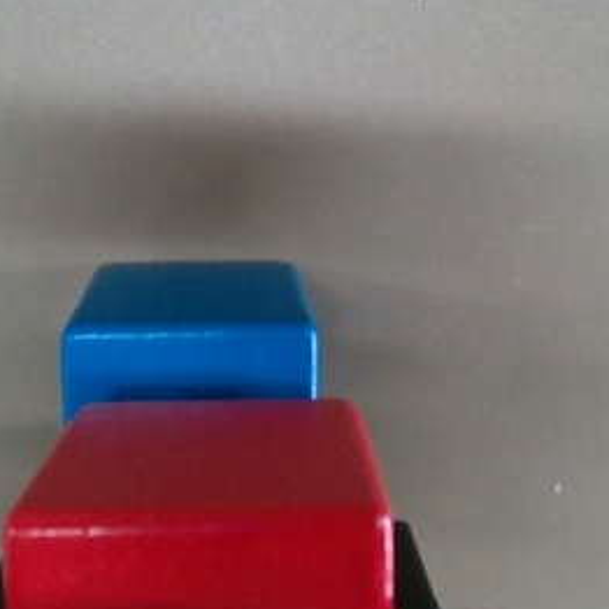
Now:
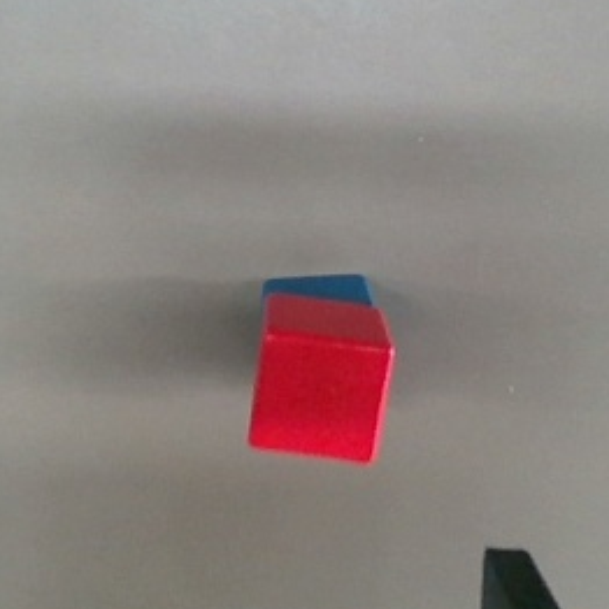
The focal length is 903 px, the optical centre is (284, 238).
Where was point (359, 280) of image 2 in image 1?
[282, 270]
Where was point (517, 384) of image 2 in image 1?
[567, 484]
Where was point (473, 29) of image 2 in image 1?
out of view
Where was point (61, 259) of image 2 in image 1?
out of view
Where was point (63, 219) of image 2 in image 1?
out of view
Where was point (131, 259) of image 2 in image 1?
out of view
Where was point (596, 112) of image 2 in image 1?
out of view
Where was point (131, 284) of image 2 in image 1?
out of view
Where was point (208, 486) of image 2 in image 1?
out of view
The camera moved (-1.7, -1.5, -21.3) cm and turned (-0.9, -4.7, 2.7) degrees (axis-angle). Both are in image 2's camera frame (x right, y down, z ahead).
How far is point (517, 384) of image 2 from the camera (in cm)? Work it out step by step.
Same point in image 1: (567, 484)
Lens distortion: small
With the camera's turn undone = (567, 484) rotated by (0.9, 4.7, -2.7) degrees = (661, 460)
Parallax in x = 661 - 517 = 144 px
Pixels from centre = 661 - 284 = 377 px
Depth = (focal length * move right - pixels from centre * move ahead) / parallax = (903 * (-1.7) - 377 * (-21.3)) / 144 = (-1535.1 - (-8030.1)) / 144 = 6495 / 144 = 45.1 cm
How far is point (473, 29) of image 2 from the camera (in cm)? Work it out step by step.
Same point in image 1: out of view, so can't triangulate
Depth: about 40.4 cm
